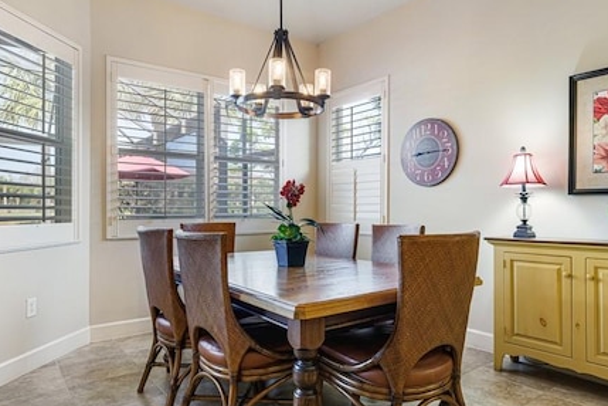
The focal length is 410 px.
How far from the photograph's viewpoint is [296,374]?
153 cm

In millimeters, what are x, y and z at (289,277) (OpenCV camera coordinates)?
(-73, 382, 2073)

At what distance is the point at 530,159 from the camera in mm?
2821

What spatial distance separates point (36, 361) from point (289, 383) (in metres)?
1.75

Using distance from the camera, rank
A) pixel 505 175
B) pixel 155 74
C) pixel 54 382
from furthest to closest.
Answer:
pixel 155 74
pixel 505 175
pixel 54 382

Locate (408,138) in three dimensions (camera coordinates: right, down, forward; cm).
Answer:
(96, -58, 379)

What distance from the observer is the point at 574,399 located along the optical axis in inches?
91.8

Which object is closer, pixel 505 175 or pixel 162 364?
pixel 162 364

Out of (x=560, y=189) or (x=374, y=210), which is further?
(x=374, y=210)

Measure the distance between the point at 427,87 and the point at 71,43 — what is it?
9.48 feet

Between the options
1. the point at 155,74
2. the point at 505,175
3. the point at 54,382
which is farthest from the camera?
the point at 155,74

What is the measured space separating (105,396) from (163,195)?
71.8 inches

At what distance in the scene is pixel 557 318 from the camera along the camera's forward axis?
8.17 ft

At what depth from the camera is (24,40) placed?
2744mm

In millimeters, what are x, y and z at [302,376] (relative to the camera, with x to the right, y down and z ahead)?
(-6, 659, 1523)

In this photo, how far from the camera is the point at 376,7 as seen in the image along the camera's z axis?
396 centimetres

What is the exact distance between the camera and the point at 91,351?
3.11m

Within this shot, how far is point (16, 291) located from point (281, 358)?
1978 millimetres

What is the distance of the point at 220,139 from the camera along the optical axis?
408 cm

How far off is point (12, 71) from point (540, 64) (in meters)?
3.55

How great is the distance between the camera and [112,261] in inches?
136

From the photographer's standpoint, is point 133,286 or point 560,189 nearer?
point 560,189

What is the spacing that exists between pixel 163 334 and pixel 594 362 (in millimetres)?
2470
